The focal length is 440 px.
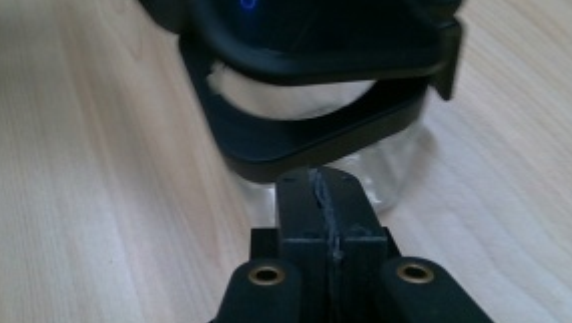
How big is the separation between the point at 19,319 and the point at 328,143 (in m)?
0.168

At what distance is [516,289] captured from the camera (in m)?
0.179

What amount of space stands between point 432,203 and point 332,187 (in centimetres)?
12.0

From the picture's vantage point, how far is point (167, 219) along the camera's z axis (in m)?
0.213

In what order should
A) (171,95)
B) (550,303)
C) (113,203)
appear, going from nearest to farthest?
1. (550,303)
2. (113,203)
3. (171,95)

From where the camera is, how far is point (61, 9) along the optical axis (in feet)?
0.998

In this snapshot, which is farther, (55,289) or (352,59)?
(55,289)

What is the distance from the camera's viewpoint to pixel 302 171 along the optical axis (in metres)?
0.117

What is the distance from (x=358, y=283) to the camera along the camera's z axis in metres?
0.077

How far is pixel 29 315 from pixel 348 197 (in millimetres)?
180

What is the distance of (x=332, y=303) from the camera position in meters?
0.079

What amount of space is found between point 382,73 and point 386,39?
0.041 ft

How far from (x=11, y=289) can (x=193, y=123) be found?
0.122 m

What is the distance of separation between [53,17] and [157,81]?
0.356 ft

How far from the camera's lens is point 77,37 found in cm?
28.7

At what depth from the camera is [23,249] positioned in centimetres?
21.4

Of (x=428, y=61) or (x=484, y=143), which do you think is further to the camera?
(x=484, y=143)

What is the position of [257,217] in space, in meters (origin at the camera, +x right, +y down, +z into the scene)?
(-0.013, 0.027, 0.208)

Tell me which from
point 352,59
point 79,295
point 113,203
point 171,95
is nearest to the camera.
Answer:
point 352,59

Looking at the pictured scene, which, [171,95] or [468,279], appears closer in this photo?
[468,279]

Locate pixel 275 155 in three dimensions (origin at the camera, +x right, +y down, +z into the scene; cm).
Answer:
(-0.3, -0.2, 13.8)

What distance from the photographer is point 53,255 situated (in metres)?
0.210

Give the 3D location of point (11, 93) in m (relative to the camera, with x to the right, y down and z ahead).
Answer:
(-0.172, -0.043, 0.269)
